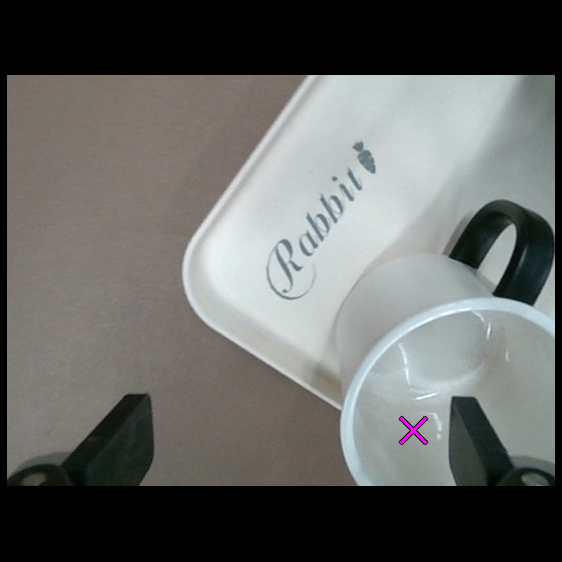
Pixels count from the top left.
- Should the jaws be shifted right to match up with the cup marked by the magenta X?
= Yes.
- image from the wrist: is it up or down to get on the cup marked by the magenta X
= down
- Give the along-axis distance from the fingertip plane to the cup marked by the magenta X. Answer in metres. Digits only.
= 0.081
